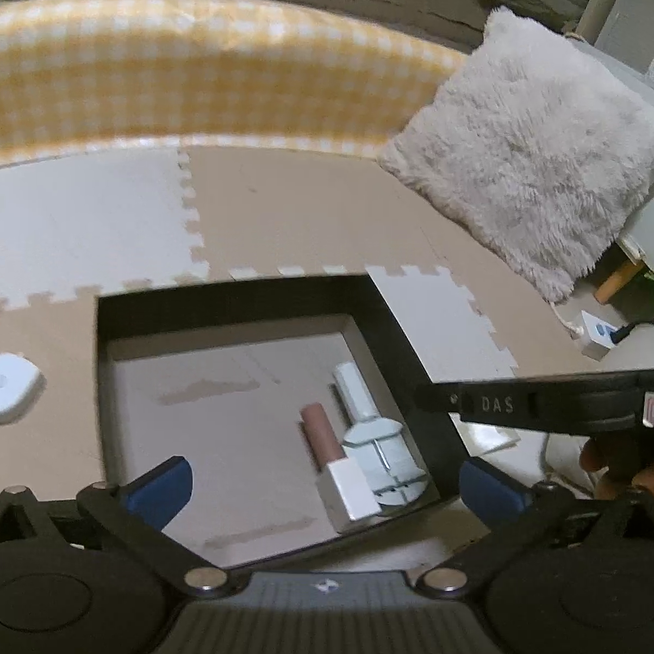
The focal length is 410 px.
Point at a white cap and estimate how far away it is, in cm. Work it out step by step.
Location: (348, 494)
Edges: (329, 462), (359, 521)
Size in pixels = √((359 - 329)² + (521 - 462)²) = 66 px
Real size ≈ 4.0 cm
Distance = focal length · real size / size in pixels = 410 · 4.0 / 66 = 24.8 cm
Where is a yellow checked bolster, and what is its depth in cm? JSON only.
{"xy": [164, 73], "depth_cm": 38.0}
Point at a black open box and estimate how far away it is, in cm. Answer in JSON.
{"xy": [240, 301], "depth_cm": 28.0}
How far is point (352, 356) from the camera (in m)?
0.338
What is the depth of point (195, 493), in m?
0.238
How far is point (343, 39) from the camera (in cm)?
41.2
